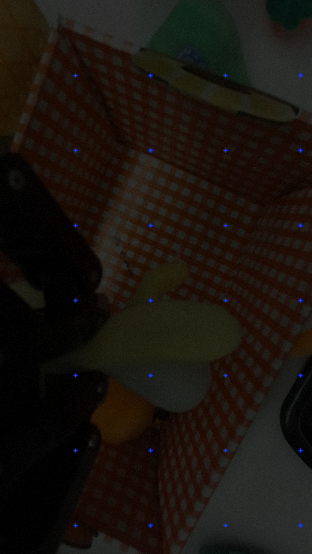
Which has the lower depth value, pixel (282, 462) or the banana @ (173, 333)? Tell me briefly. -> The banana @ (173, 333), by the look of it.
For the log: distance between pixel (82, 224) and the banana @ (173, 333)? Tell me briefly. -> ~17.3cm
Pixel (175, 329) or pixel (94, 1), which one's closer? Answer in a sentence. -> Pixel (175, 329) is closer.
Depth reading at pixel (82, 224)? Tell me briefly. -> Somewhere near 26.7cm.
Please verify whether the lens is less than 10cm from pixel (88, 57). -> No
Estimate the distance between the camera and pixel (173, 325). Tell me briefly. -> Roughly 12.3cm.
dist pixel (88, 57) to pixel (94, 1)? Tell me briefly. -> approx 12.8cm
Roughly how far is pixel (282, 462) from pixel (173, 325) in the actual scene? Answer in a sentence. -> The distance is about 23.3cm.
